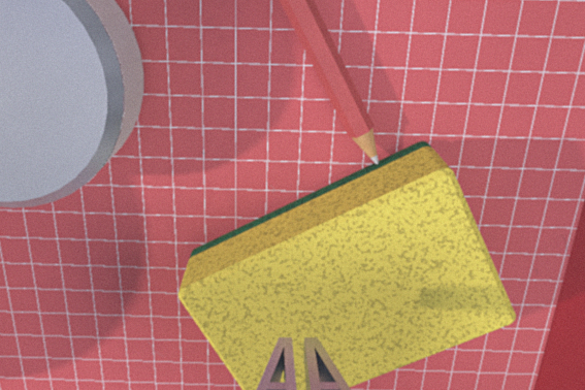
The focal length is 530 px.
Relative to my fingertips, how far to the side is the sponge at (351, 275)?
0.8 inches right
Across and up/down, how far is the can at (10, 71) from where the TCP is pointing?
3.5 inches left; 3.2 inches up
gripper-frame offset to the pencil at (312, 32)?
0.2 inches right; 3.5 inches up; 2.0 inches forward
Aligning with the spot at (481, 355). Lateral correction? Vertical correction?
3.5 inches right; 2.1 inches down
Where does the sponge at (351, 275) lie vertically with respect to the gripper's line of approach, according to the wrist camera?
0.3 inches up
